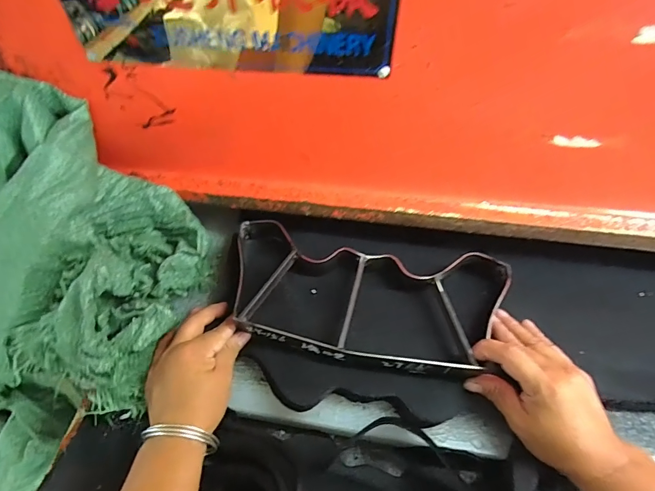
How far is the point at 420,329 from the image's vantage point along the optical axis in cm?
42.8

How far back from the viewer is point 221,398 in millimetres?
375

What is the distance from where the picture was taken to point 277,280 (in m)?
0.428

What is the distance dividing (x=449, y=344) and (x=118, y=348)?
328 millimetres

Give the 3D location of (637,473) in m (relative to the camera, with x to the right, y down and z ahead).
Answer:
(0.234, 0.173, 0.316)

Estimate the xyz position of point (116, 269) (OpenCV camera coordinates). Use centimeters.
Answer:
(-21.5, 2.5, 39.5)

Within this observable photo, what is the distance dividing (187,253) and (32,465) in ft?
1.145

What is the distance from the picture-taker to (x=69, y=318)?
35.4cm

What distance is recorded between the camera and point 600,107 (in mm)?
376

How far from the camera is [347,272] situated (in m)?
0.468

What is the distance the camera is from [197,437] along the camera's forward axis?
34.0 centimetres

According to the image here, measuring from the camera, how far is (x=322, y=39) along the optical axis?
0.322 meters

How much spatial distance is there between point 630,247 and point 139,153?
54.6 centimetres

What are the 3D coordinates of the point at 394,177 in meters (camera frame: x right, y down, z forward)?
(0.074, -0.076, 0.454)

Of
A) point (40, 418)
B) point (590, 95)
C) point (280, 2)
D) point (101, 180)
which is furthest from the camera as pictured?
point (40, 418)

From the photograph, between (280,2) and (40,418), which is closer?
(280,2)

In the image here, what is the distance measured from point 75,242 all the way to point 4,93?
0.501 ft

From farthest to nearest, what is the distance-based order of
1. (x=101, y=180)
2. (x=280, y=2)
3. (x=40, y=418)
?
(x=40, y=418) > (x=101, y=180) > (x=280, y=2)

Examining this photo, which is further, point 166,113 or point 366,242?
point 366,242

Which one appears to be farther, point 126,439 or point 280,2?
point 126,439

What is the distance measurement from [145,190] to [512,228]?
408mm

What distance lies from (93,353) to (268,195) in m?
0.237

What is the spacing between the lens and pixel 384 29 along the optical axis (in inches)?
12.28
